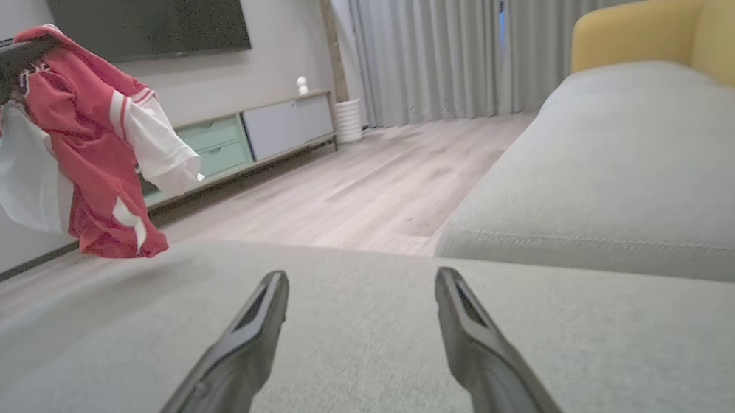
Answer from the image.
**What's the camera's distance to the garment @ (91,172) in feet? Answer in a sentence.**
In camera coordinates, the garment @ (91,172) has a depth of 1.2 ft.

**please estimate depth for the grey cushion @ (357,369)
(Unit: feet) Answer in a sentence.**
Relative to the camera, the grey cushion @ (357,369) sits at a depth of 0.7 ft.

**camera to the point at (149,36) distance pls
(Unit: feet) Answer in a sentence.**
From the lens, the point at (149,36) is about 7.1 ft away.

**How far from the camera would you say the point at (398,117) is in feet? Answer in a sentence.**
The picture puts the point at (398,117) at a depth of 13.1 ft.

**Quick one: depth of the point at (426,186) in feet? Answer in a sentence.**
From where the picture was taken, the point at (426,186) is about 6.0 ft away.

**So how far away from us is the point at (562,27) in this picture in feet? Answer in a sentence.**
The point at (562,27) lies at roughly 10.0 ft from the camera.

**Looking at this photo, what's the depth of the point at (447,31) in feet? Answer in a sentence.**
The range from the camera to the point at (447,31) is 11.4 ft.

**Give the depth of the point at (250,227) relative to the camera. (Unit: feet) Answer in a sentence.**
The distance between the lens and the point at (250,227) is 5.7 ft.

